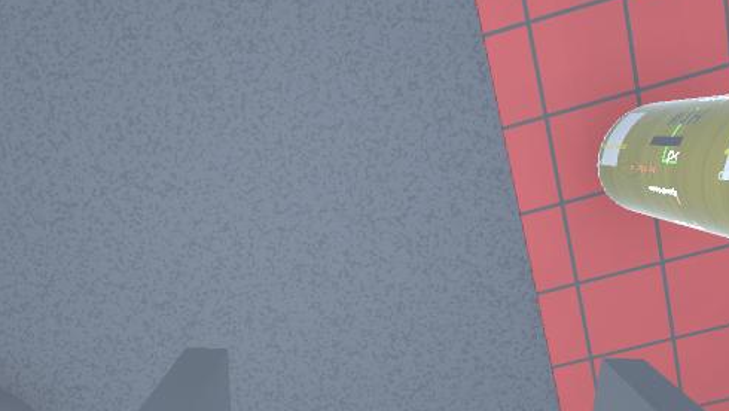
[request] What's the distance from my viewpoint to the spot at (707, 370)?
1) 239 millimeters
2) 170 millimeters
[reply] 1
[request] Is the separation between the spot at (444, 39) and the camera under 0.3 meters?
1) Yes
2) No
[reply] 1
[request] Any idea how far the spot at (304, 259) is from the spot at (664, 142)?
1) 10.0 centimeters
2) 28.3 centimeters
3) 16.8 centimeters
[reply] 3
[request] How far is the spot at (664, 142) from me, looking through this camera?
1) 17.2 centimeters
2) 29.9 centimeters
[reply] 1
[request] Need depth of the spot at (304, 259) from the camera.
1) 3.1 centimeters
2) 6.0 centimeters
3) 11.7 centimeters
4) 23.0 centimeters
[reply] 4
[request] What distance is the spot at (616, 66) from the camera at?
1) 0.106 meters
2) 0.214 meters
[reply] 2
